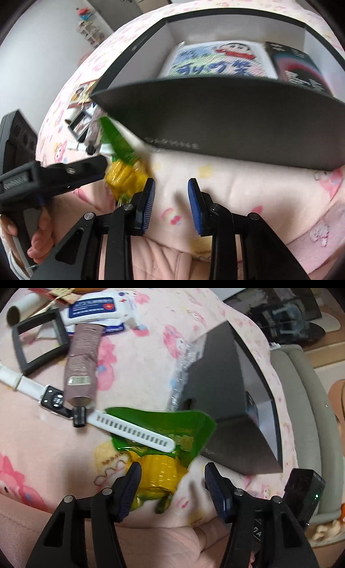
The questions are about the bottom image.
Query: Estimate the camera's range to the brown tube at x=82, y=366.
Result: 10.3 cm
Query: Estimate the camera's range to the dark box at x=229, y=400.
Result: 12.6 cm
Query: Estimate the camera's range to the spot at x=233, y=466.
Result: 22.8 cm
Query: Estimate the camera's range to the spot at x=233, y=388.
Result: 12.7 cm
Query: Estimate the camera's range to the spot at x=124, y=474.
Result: 13.9 cm
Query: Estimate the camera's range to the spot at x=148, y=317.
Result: 18.2 cm
